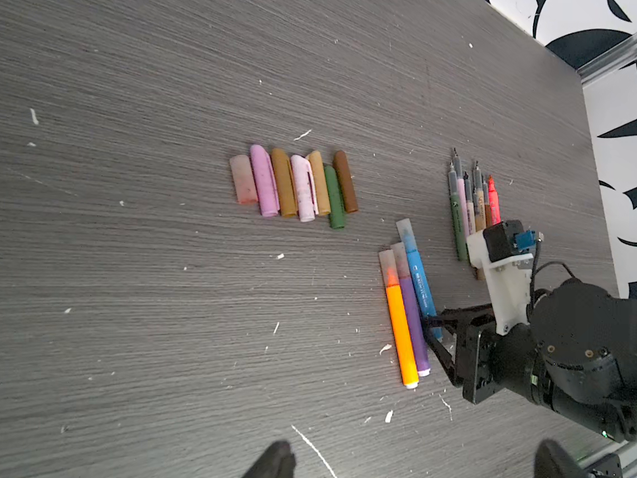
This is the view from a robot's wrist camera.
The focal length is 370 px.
**Question:** Estimate the distance that separates the surface at (413, 370) and the surface at (76, 263).
**Answer:** 11.1 in

**Question:** Give me the direct distance from the surface at (164, 121) to the surface at (262, 283).
**Answer:** 5.5 in

**Question:** What is the distance between the camera and the surface at (315, 467)?
**Answer:** 12.6 in

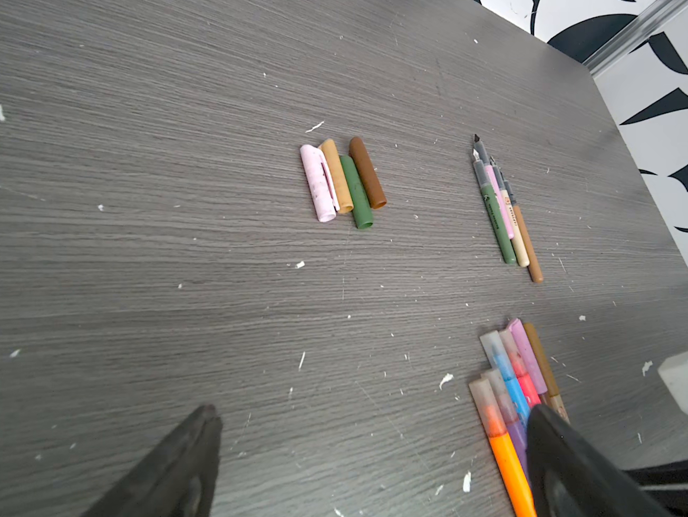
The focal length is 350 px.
**Question:** Estimate the distance that separates the surface at (648, 99) and the surface at (294, 507).
**Answer:** 35.8 in

**Question:** Give me the direct distance from the surface at (676, 143) to the surface at (650, 331).
**Answer:** 17.2 in

**Question:** What is the distance between the camera and the surface at (294, 507)?
**Answer:** 7.9 in

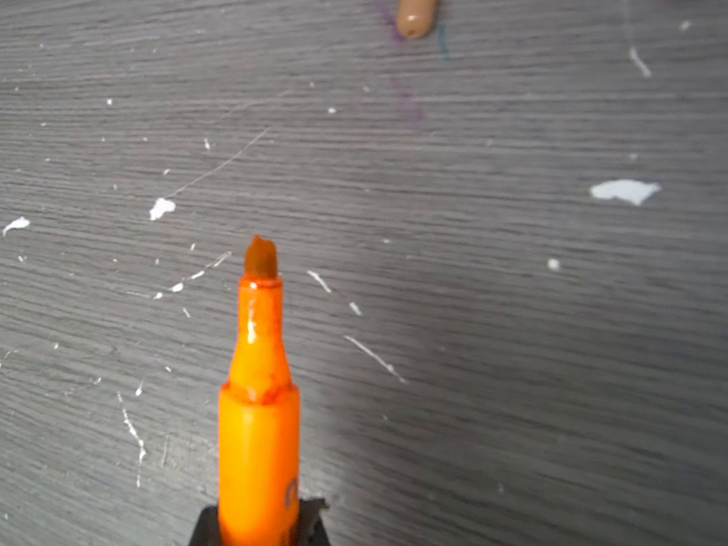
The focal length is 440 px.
**Question:** Estimate the distance that separates the surface at (76, 298) and the surface at (391, 89).
**Answer:** 5.3 in

**Question:** Give me the direct distance from the surface at (413, 213) to the surface at (301, 228).
**Answer:** 1.3 in

**Question:** What is the distance between the camera and the surface at (509, 439)?
**Answer:** 5.0 in

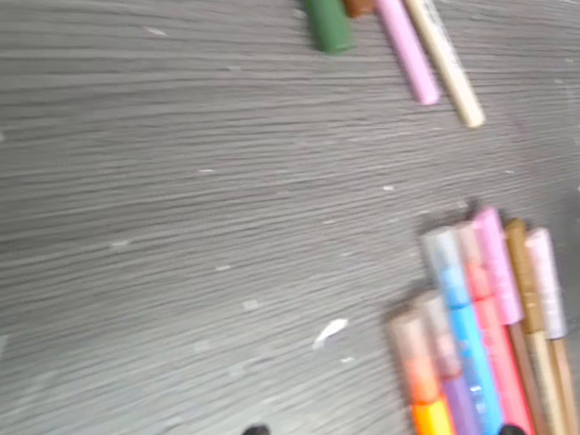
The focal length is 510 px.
**Question:** Estimate the distance that separates the surface at (425, 365) and the surface at (423, 6).
**Answer:** 6.3 in

**Question:** Give me the direct distance from the surface at (445, 337) to the surface at (405, 350).
**Answer:** 0.8 in

**Question:** What is the distance between the camera and the surface at (423, 6)?
**Answer:** 9.5 in

